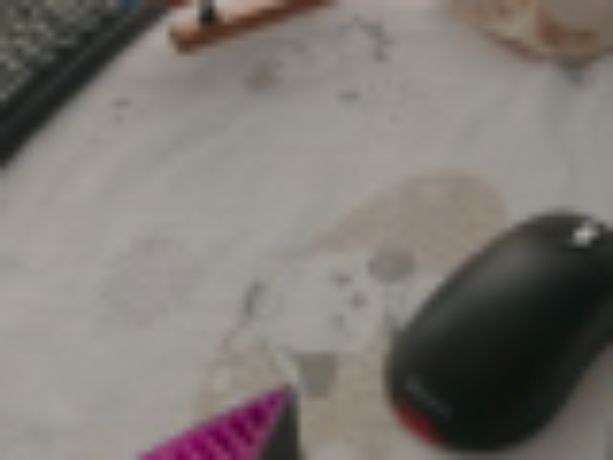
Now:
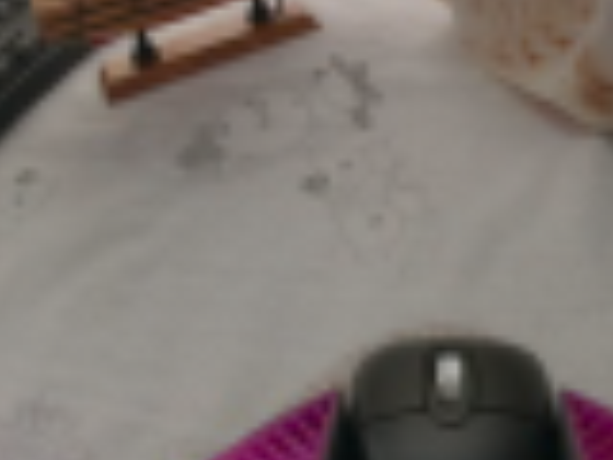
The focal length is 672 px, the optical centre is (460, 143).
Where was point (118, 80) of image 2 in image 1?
[188, 36]
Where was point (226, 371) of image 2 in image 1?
[296, 205]
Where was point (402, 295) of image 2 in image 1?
[416, 157]
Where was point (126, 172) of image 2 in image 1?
[205, 95]
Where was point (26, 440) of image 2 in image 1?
[143, 262]
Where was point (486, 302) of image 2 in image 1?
[473, 160]
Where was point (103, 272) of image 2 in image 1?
[196, 155]
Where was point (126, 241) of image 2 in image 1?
[212, 136]
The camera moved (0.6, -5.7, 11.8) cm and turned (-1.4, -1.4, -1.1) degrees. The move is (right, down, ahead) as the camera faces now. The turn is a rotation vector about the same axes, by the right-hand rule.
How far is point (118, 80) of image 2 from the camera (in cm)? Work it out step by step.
Same point in image 1: (188, 36)
Lens distortion: too large to triangulate
Estimated depth ≈ 33.4 cm
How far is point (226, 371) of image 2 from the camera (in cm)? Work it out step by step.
Same point in image 1: (296, 205)
Lens distortion: too large to triangulate
Estimated depth ≈ 21.2 cm
